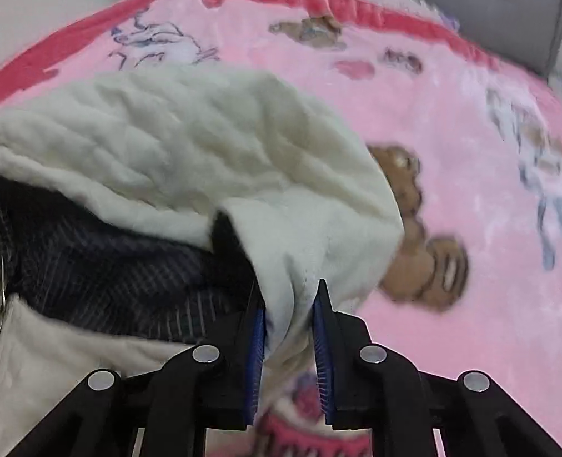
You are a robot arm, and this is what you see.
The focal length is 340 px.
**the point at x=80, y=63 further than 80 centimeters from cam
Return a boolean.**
false

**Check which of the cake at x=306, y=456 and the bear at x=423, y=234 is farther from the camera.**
the bear

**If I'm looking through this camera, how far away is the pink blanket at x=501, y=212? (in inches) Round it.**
14 inches

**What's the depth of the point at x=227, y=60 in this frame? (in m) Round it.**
0.52 meters

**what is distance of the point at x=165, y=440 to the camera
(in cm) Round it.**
6 centimeters

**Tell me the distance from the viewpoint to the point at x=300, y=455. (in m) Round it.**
0.19 meters

